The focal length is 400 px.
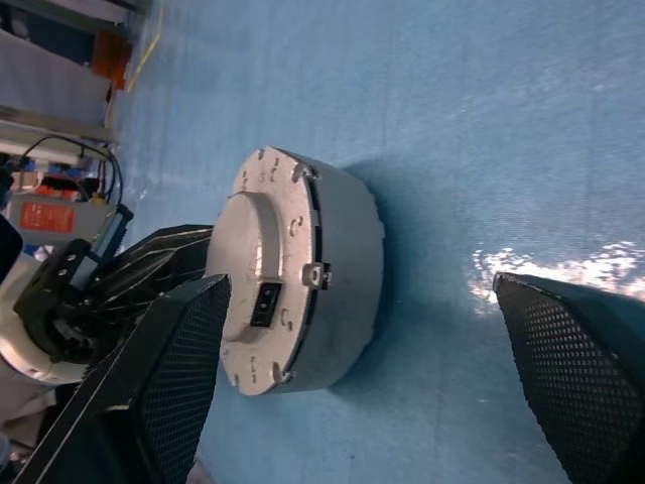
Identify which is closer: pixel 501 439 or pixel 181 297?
pixel 181 297

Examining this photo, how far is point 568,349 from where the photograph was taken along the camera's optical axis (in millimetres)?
70

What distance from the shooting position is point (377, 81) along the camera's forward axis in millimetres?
170

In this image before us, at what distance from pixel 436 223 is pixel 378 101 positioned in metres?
0.065

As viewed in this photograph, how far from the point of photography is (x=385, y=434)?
0.143 m

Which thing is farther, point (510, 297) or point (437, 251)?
point (437, 251)

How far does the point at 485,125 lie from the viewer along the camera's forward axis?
0.124 meters

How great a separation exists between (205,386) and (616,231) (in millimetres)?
100

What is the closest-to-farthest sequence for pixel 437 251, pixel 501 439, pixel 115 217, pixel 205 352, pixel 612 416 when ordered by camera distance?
pixel 612 416 < pixel 205 352 < pixel 501 439 < pixel 437 251 < pixel 115 217

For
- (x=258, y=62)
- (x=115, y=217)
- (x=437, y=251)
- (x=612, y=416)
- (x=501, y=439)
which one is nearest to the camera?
(x=612, y=416)

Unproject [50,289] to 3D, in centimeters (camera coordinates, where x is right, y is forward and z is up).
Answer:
(-12.0, 17.8, -2.2)

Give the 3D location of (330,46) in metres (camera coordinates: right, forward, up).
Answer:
(0.006, 0.203, 0.099)

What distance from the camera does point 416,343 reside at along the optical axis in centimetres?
13.5

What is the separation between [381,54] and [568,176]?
10.0 centimetres

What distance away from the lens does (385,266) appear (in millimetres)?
150

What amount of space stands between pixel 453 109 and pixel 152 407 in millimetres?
124

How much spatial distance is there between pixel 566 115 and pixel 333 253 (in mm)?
74

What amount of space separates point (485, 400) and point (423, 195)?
0.068 metres

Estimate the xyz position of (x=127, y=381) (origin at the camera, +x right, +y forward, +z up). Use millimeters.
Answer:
(-29, 60, -21)

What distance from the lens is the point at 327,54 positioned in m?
0.205

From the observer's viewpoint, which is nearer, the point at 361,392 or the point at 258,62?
the point at 361,392

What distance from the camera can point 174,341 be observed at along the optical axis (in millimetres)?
68

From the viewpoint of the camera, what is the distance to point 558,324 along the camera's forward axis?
0.074m
